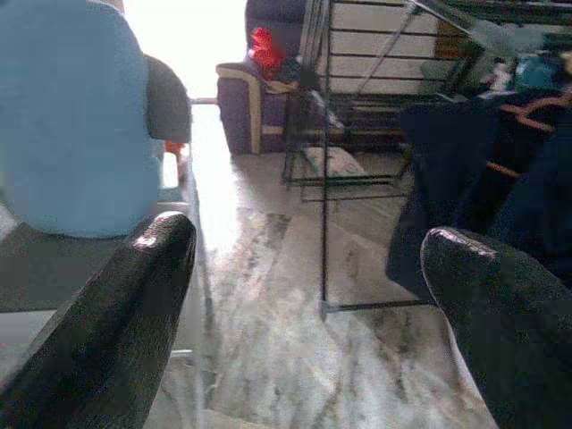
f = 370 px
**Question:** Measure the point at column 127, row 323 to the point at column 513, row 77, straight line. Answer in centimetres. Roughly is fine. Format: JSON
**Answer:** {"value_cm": 151}

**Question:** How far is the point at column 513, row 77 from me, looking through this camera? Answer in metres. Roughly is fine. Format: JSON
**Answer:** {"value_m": 1.25}

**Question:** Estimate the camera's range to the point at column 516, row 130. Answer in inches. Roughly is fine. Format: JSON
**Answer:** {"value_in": 19}

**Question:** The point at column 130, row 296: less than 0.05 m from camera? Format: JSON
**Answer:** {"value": false}

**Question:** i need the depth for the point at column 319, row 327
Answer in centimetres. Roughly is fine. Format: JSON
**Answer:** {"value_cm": 106}

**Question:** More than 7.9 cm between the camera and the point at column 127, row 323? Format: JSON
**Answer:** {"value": false}

